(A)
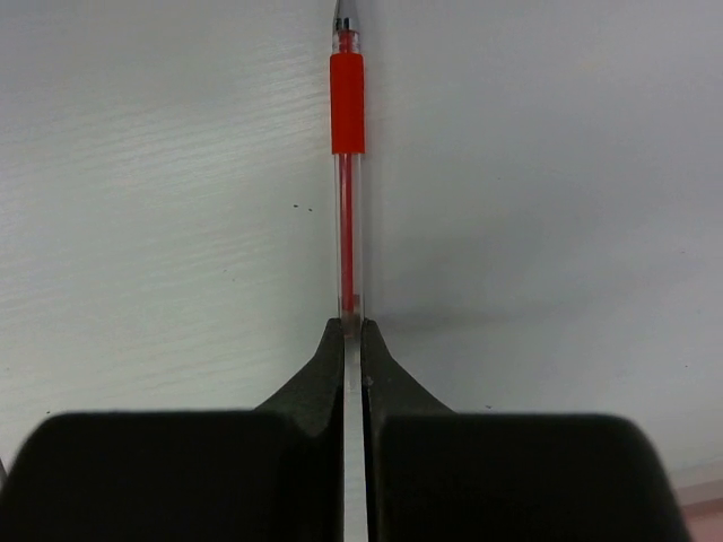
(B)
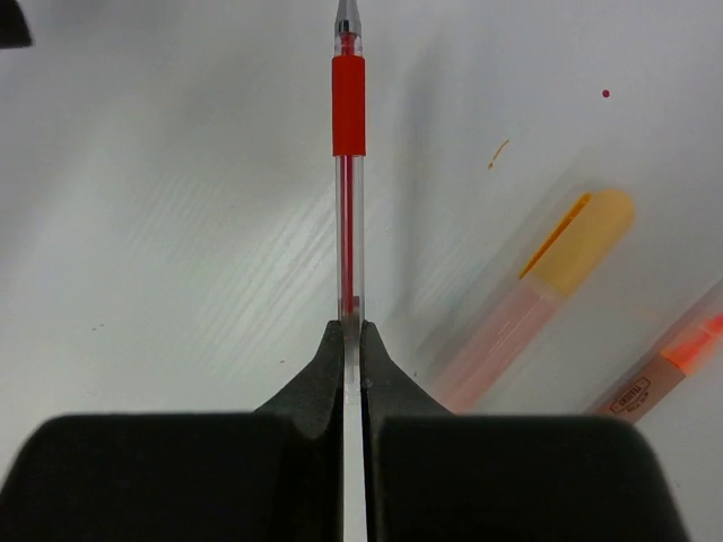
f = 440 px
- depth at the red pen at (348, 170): 134 mm
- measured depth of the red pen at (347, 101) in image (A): 133 mm
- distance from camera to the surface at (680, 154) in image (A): 148 mm
